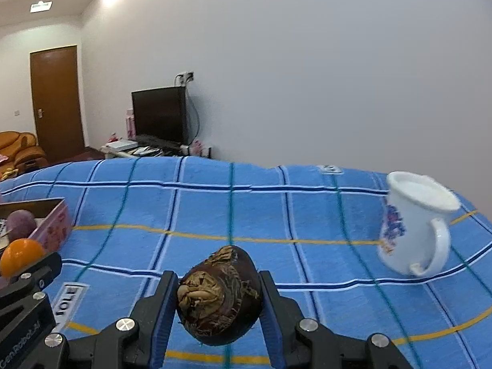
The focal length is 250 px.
**Which side edge of the image is the white mug close to, right or left? Format: JSON**
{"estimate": "right"}

**If you listed the objects in the order a Hebrew reader scans a line, which comes last, the brown fruit at (219, 295) or the white mug? Format: JSON**
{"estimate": "the brown fruit"}

**Is pulling the orange fruit at (23, 251) to the right in the photo a way to move it away from the brown fruit at (219, 295)? Format: JSON**
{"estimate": "no"}

**Is the claim 'the orange fruit at (23, 251) is not on the left side of the photo' correct? Format: JSON**
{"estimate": "no"}

